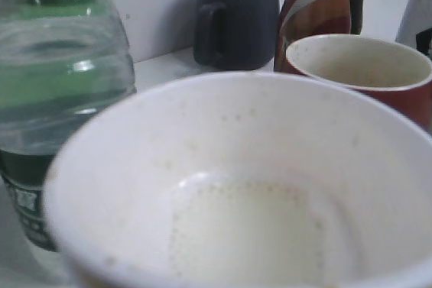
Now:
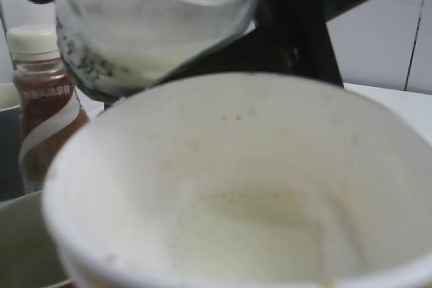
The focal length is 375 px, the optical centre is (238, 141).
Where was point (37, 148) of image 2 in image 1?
[305, 10]
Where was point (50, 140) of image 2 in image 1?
[319, 3]
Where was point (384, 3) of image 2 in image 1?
out of view
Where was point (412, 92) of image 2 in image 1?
out of view
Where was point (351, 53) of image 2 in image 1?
out of view
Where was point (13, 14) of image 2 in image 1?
out of view
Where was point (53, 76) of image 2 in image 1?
out of view
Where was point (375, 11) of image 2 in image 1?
out of view
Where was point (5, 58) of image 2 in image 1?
out of view
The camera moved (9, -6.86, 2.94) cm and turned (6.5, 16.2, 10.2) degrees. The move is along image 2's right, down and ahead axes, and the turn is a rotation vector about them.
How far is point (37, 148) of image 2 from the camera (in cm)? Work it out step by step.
In image 1: (305, 10)
Lens distortion: small
Without the rotation = (305, 10) rotated by (-6.5, -16.2, -10.2) degrees = (178, 56)
Shift in x = 178 - 37 = 141 px
Pixels from centre = 178 - 238 = -60 px
Depth = (focal length * move right - pixels from centre * move ahead) / shift = (375 * 9 - (-60) * 2.94) / 141 = (3375 - (-176.4)) / 141 = 3551.4 / 141 = 25.2 cm
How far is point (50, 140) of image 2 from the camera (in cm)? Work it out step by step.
In image 1: (319, 3)
Lens distortion: small
Without the rotation = (319, 3) rotated by (-6.5, -16.2, -10.2) degrees = (190, 49)
Shift in x = 190 - 50 = 140 px
Pixels from centre = 190 - 238 = -48 px
Depth = (focal length * move right - pixels from centre * move ahead) / shift = (375 * 9 - (-48) * 2.94) / 140 = (3375 - (-141.12)) / 140 = 3516.12 / 140 = 25.1 cm
